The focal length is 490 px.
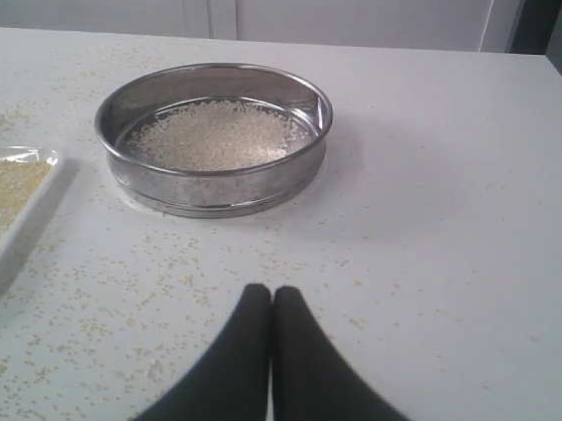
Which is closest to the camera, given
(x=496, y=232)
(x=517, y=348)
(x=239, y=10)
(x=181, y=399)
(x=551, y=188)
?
(x=181, y=399)

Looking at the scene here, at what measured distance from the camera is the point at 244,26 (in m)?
1.050

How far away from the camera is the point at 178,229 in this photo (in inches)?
14.70

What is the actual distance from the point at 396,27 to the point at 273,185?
0.773m

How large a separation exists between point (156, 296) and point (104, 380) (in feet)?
0.204

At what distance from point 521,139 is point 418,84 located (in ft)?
0.480

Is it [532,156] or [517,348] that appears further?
[532,156]

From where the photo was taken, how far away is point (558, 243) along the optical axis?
0.366 metres

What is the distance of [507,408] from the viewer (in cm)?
26.6

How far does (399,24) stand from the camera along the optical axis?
1011mm

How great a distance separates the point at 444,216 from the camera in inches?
15.30

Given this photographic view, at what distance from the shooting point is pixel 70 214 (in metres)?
0.386

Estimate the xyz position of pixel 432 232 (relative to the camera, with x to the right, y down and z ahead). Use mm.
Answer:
(114, 16, 374)

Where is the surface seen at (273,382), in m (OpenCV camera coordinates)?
(-0.002, 0.034, 0.100)

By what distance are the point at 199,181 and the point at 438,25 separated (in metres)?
0.835

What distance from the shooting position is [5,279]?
33.3 cm

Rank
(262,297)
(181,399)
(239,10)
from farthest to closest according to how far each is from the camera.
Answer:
1. (239,10)
2. (262,297)
3. (181,399)

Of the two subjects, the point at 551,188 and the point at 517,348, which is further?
the point at 551,188

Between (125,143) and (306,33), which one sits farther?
(306,33)

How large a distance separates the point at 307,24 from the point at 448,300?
0.844 meters

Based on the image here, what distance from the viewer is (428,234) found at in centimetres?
37.2

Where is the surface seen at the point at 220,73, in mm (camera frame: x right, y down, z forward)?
(-64, -145, 512)

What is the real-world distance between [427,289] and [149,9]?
0.951 metres
